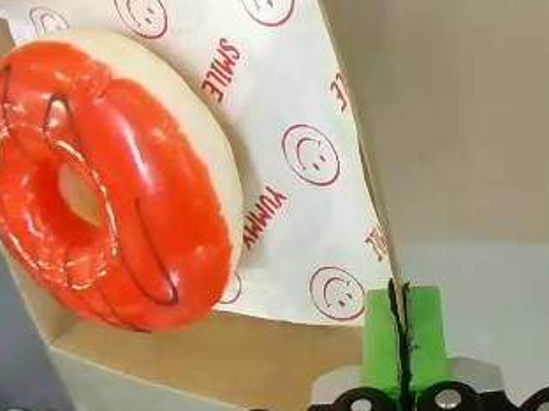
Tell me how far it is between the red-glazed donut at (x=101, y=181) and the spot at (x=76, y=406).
About 262.3 cm.
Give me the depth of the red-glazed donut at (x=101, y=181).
About 15.0 cm.
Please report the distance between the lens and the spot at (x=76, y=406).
About 250.1 cm.
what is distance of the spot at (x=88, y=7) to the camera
About 16.3 cm.
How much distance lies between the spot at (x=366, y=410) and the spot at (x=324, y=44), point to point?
About 8.0 cm.
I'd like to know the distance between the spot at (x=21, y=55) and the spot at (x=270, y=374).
About 12.3 cm.
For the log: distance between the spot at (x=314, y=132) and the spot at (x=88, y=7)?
About 7.1 cm.
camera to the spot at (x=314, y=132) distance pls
About 15.5 cm.
